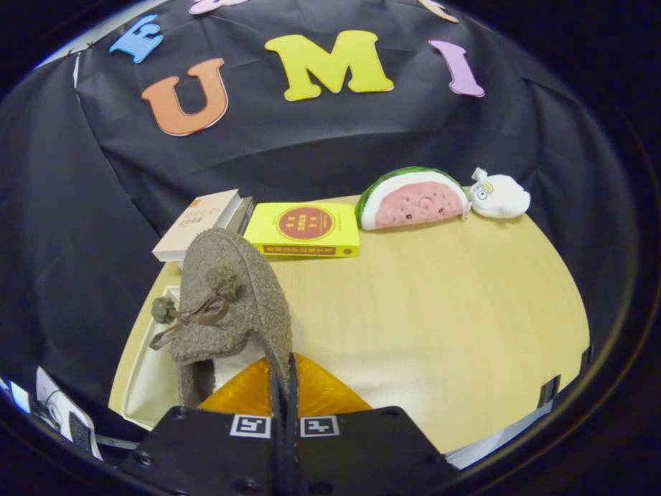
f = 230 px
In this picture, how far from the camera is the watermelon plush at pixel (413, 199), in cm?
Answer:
51.3
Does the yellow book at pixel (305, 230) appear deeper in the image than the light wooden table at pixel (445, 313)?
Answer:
yes
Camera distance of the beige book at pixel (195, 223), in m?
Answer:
0.516
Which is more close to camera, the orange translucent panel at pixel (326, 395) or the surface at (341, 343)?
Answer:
orange translucent panel at pixel (326, 395)
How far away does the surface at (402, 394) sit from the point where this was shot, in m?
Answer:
0.276
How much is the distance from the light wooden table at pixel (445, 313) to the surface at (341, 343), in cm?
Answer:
20.5
